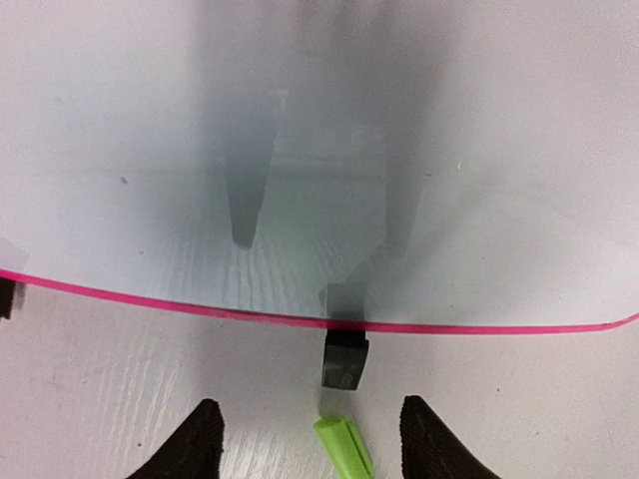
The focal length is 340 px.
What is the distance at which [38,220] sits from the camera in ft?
0.250

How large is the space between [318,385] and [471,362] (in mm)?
68

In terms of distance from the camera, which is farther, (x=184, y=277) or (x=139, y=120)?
(x=184, y=277)

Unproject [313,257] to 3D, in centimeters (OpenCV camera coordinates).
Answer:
(0.0, 0.4, 8.4)

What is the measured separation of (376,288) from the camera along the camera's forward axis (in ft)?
0.314

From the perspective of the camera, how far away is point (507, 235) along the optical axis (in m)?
0.073

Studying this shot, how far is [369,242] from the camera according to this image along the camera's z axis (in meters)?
0.078

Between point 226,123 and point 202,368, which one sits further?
point 202,368

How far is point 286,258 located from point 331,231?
0.016 meters

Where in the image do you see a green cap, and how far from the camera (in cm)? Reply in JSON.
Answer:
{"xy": [341, 447], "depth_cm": 11.9}

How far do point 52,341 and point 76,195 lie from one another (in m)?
0.099

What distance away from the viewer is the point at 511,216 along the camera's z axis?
68 mm

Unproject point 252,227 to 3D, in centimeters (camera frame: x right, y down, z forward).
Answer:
(-1.3, -0.3, 7.5)

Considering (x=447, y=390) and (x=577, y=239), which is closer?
(x=577, y=239)

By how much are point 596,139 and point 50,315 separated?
195 mm

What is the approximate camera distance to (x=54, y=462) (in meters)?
0.112

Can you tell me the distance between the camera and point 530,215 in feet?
0.220

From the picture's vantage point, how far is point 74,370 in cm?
12.0
